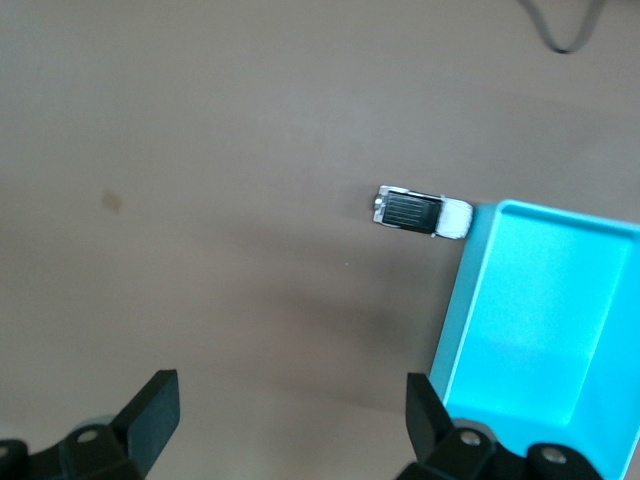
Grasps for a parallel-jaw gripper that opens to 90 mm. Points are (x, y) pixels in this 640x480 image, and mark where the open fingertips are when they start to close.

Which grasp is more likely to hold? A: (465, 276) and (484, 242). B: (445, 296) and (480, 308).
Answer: B

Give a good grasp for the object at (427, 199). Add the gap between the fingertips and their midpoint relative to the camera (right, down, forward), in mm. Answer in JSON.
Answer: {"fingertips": [[453, 276], [484, 287]], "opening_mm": 40, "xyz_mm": [177, 50, 468]}

